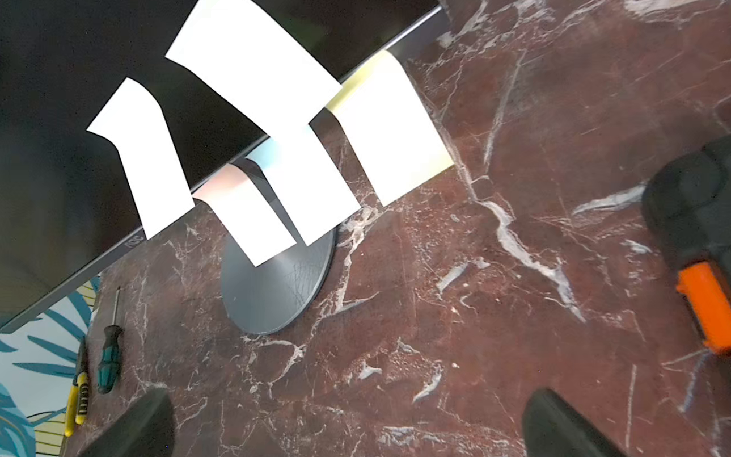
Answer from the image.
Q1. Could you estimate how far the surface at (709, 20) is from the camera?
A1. 28.1 centimetres

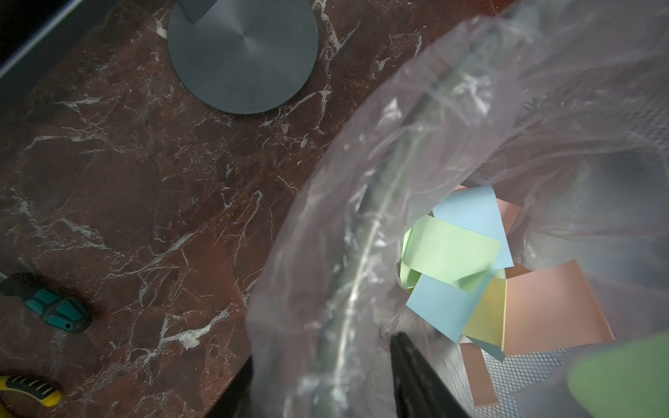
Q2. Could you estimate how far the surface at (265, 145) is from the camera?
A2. 32.6 centimetres

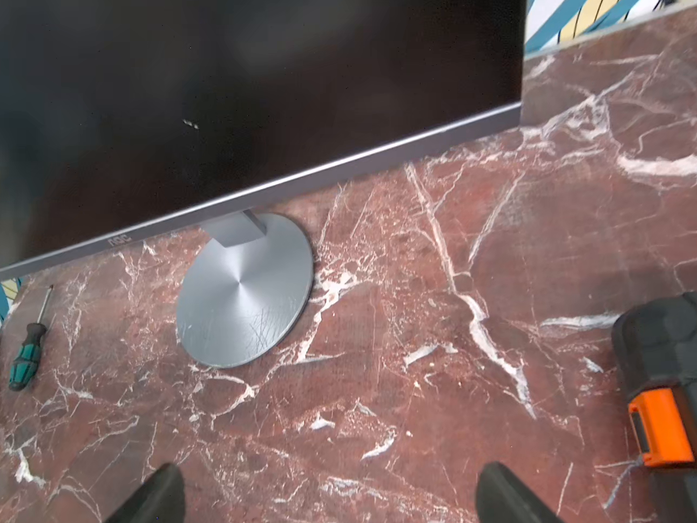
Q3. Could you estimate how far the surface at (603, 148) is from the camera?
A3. 38.2 centimetres

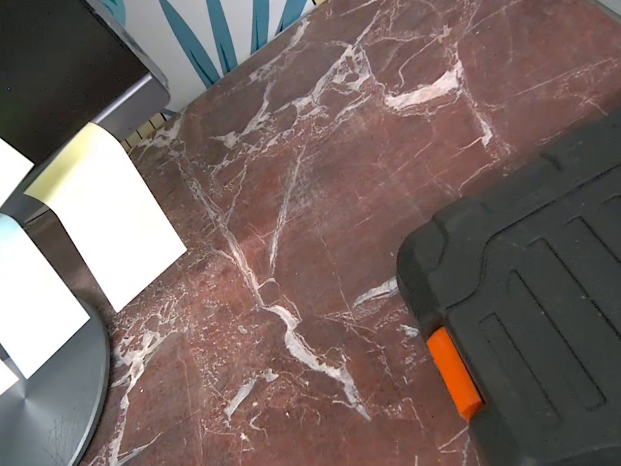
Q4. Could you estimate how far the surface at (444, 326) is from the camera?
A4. 20.8 centimetres

